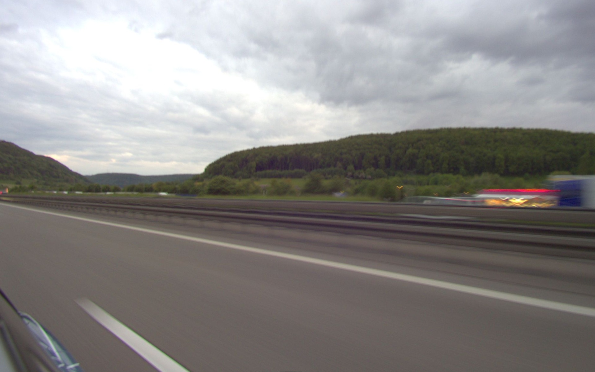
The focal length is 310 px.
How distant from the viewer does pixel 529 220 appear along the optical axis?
17.6ft

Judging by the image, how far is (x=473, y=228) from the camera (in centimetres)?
807

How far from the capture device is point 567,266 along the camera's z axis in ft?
20.4

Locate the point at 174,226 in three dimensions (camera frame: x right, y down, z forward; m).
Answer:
(-5.35, 1.82, 14.02)

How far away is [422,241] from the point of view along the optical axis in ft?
20.5

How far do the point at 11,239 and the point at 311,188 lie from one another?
7008 centimetres

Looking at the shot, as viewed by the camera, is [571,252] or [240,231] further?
[240,231]

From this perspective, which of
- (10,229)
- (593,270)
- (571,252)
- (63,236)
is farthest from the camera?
(10,229)

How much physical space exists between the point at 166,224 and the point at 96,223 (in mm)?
3729

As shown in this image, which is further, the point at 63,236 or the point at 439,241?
the point at 63,236

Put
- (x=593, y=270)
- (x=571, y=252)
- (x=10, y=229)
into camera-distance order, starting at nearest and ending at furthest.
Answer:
(x=571, y=252)
(x=593, y=270)
(x=10, y=229)

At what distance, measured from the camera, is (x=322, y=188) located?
79.4 metres

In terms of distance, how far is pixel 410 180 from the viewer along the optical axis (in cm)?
4031

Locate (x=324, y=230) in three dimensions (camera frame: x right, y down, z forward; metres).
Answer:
(0.82, 1.14, 7.91)

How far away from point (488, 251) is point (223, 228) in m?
9.79

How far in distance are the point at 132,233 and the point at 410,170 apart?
35.7 meters

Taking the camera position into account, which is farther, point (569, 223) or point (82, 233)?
point (82, 233)

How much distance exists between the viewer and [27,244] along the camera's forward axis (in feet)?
29.8

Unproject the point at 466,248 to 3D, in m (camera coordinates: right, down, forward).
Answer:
(3.26, 1.15, 5.81)

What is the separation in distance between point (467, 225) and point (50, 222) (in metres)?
19.4

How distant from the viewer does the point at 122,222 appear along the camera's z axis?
15.8 metres

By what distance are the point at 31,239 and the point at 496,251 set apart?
13051 millimetres

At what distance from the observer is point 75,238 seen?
10.2m
